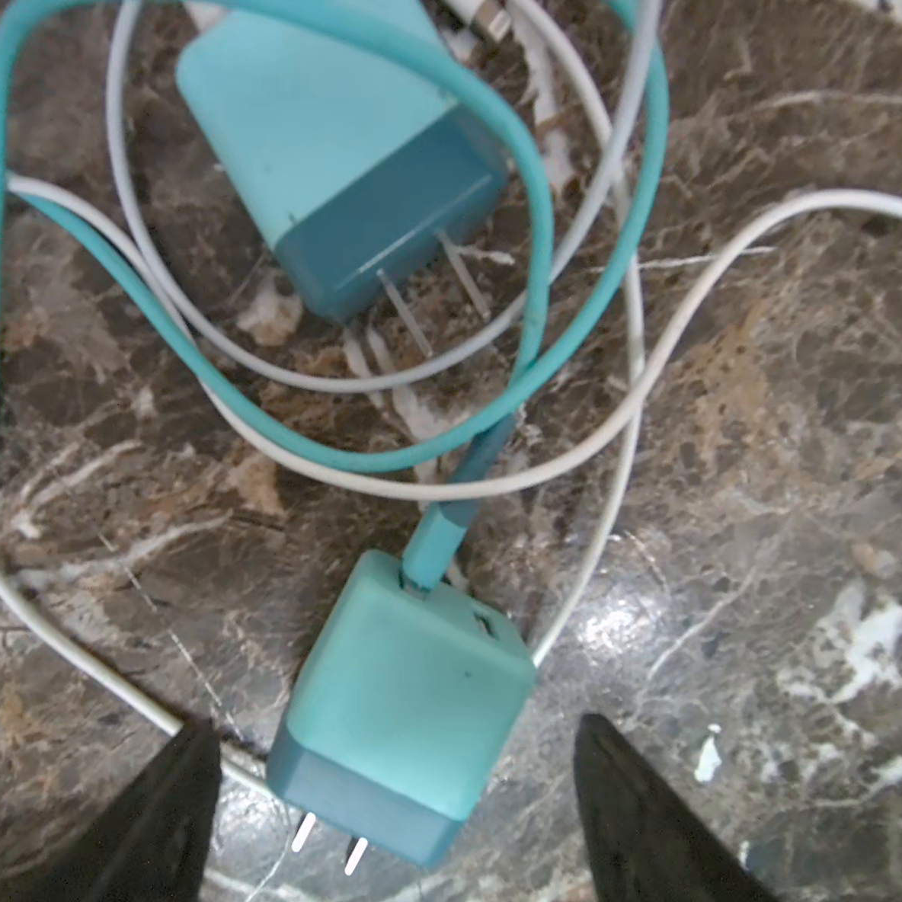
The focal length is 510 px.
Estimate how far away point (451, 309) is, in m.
0.111
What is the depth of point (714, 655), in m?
0.124
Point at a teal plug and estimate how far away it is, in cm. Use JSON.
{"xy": [415, 683], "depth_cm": 9.7}
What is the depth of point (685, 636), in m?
0.123
